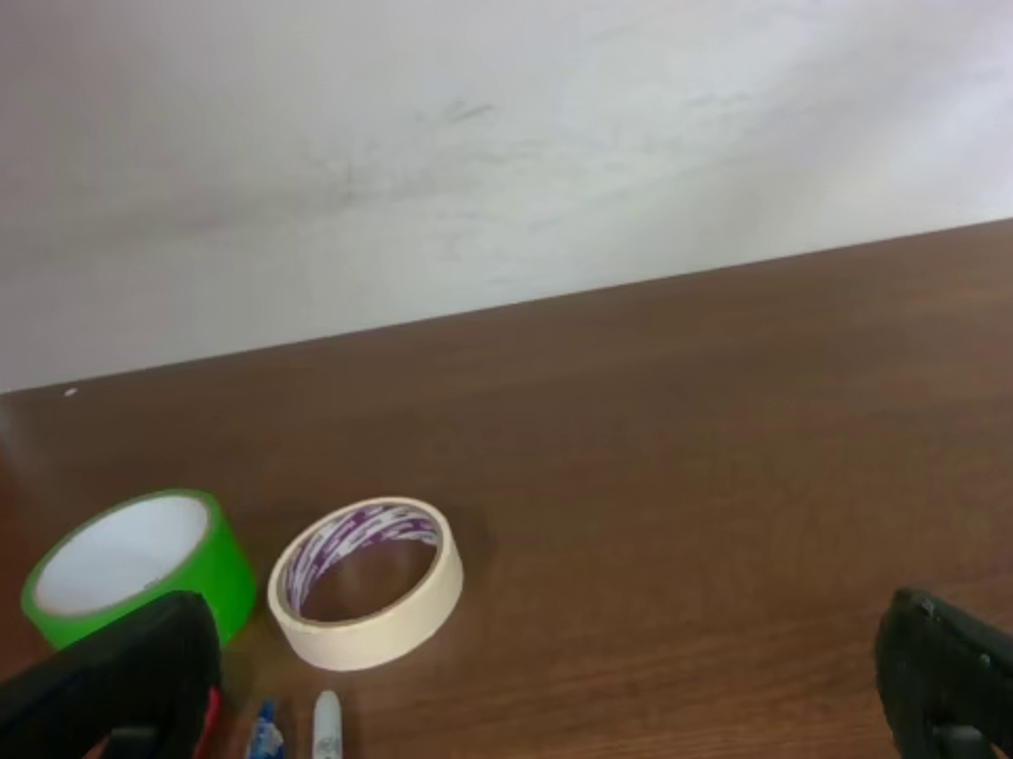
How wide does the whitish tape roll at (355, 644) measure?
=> Something like 3.3 in.
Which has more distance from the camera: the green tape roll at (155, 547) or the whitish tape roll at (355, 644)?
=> I think the green tape roll.
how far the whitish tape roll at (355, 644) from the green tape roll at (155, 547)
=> That's roughly 5.6 in.
